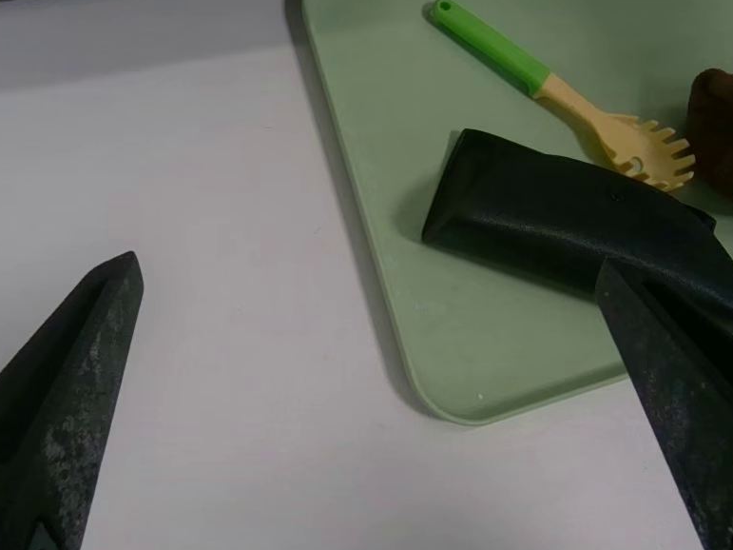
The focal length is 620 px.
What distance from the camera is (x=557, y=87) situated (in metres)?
0.363

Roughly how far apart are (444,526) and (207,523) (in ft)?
0.383

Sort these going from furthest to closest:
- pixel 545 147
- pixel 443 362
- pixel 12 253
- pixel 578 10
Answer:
pixel 578 10 > pixel 545 147 > pixel 443 362 > pixel 12 253

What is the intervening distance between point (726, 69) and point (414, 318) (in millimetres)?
276

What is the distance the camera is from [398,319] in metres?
0.312

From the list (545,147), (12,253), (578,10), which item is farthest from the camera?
(578,10)

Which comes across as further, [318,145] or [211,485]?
[318,145]

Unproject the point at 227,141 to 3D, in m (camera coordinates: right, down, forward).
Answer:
(-0.073, -0.070, 0.318)

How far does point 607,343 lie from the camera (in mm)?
350

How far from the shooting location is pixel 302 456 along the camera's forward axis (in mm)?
294

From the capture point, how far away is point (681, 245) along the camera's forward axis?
332 millimetres

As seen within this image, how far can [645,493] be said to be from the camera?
33.8 centimetres

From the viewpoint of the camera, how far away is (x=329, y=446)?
0.298 meters

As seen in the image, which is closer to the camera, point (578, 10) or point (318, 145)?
point (318, 145)

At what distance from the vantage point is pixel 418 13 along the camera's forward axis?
0.364 meters

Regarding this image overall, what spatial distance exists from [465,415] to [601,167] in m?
0.151

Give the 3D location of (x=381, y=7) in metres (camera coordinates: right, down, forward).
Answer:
(0.008, -0.154, 0.358)

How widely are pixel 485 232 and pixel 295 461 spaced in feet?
0.475

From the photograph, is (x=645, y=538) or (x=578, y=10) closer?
(x=645, y=538)

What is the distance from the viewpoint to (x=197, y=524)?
0.899ft

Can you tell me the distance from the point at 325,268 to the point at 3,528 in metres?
0.257

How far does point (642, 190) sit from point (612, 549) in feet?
0.626

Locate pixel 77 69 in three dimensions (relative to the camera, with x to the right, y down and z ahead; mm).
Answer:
(-148, -105, 305)
